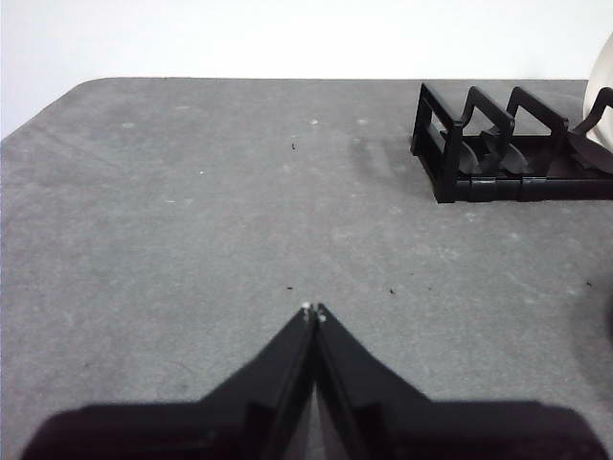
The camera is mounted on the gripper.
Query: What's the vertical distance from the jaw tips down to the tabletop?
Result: approx. 11.5 centimetres
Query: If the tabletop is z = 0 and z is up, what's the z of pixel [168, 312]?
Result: approx. 0.0 centimetres
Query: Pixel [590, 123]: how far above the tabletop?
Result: approx. 4.0 centimetres
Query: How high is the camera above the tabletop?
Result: approx. 21.3 centimetres
